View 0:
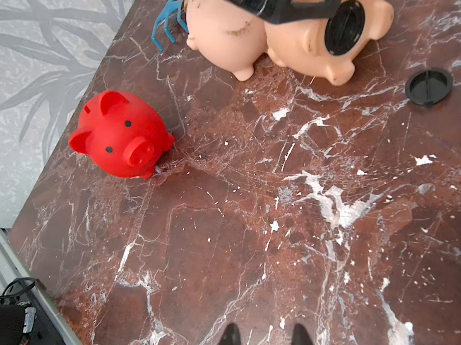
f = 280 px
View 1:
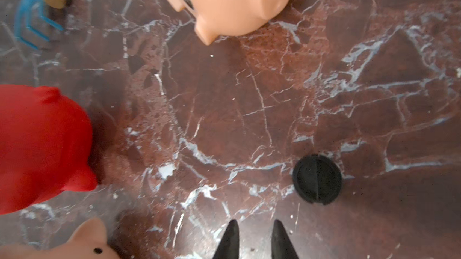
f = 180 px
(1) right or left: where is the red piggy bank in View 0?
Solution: Left
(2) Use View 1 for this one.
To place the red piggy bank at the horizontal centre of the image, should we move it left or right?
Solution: Right
